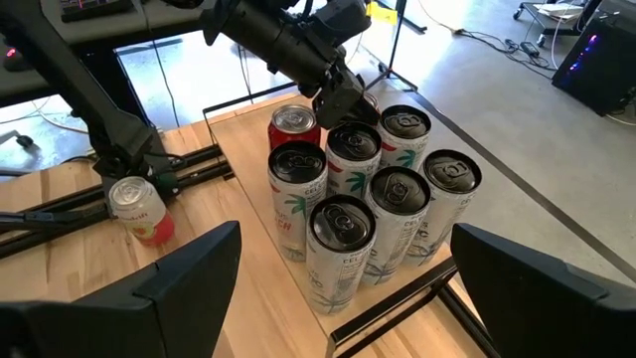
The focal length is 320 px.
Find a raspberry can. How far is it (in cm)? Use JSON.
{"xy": [137, 205], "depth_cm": 48.1}
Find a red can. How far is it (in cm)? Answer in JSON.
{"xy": [294, 124], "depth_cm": 38.5}
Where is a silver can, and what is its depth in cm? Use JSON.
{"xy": [451, 172], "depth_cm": 30.1}
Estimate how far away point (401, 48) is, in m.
2.75
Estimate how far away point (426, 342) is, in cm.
48.3
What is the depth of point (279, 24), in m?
0.32
